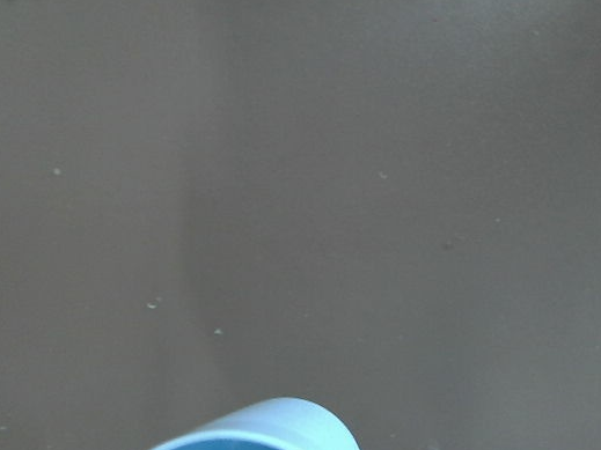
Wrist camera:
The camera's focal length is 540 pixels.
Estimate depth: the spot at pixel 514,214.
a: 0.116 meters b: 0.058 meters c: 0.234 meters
c
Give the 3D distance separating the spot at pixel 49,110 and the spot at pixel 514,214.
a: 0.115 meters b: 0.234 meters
b
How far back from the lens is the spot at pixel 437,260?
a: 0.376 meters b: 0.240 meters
b
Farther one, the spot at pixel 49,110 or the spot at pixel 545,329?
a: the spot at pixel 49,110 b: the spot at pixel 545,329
a
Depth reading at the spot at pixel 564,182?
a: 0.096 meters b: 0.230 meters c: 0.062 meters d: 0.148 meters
b
